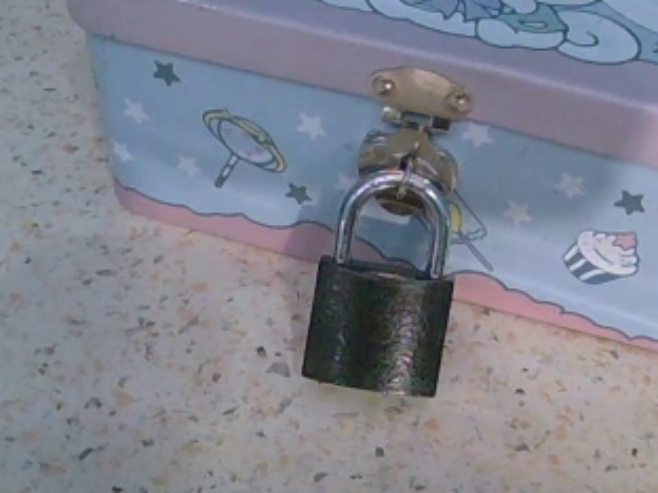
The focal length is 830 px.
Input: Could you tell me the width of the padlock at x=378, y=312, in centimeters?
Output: Measured across, the padlock at x=378, y=312 comes to 3.0 cm.
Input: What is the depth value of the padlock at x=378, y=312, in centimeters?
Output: Looking through the camera, the padlock at x=378, y=312 is about 18.6 cm away.
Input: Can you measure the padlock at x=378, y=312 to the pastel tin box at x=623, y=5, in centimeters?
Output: The real-world distance between the padlock at x=378, y=312 and the pastel tin box at x=623, y=5 is approximately 9.0 cm.
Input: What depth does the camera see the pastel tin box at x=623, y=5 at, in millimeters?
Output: Looking through the camera, the pastel tin box at x=623, y=5 is about 189 mm away.
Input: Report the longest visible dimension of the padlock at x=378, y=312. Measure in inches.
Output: At full length, the padlock at x=378, y=312 measures close to 2.0 in.
